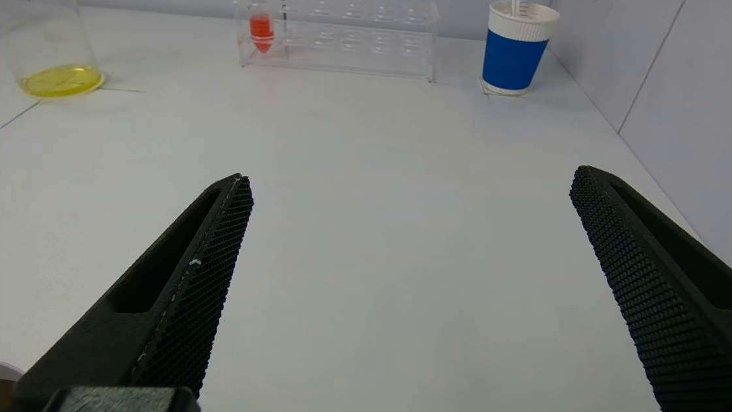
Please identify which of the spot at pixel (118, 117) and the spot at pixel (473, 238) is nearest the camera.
spot at pixel (473, 238)
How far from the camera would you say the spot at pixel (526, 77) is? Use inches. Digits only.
19.2
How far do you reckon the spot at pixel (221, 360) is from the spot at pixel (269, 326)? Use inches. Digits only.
1.2
